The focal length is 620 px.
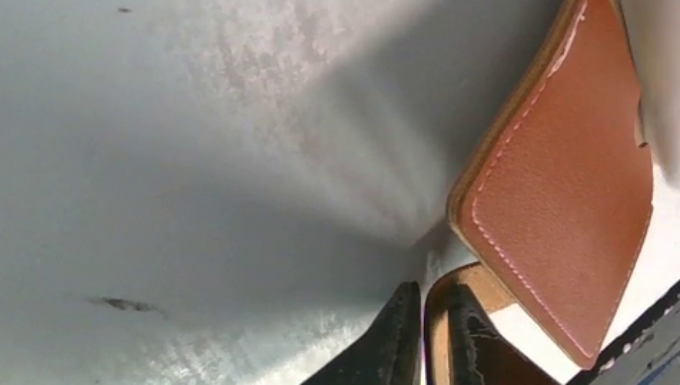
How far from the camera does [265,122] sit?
10.5 centimetres

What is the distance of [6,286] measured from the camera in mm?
95

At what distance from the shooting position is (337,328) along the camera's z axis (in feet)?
0.469

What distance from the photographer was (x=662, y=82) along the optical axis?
0.134 metres

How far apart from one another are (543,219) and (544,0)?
0.155ft

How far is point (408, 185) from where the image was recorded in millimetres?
133

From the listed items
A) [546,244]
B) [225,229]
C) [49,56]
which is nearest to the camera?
[49,56]

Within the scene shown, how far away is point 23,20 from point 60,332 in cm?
4.9

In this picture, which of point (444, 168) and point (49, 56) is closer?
point (49, 56)

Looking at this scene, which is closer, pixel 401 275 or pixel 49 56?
pixel 49 56

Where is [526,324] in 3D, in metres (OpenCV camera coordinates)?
(0.063, 0.045, 0.200)

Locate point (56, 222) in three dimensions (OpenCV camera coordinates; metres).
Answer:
(-0.039, 0.004, 0.094)

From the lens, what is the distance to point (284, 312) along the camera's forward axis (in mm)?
130

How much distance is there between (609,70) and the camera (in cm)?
12.7

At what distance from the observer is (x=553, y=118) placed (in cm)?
11.9

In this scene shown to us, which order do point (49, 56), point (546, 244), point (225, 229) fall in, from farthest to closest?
point (546, 244) → point (225, 229) → point (49, 56)

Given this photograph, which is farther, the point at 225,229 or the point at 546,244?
the point at 546,244

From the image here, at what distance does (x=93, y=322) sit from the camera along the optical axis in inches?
4.17

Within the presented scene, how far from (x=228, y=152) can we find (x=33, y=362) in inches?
1.75

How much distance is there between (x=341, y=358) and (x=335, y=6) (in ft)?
0.184

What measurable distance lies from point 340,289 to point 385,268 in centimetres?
1.3

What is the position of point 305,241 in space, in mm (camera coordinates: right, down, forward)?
(-6, 10, 124)

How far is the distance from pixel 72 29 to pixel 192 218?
35mm
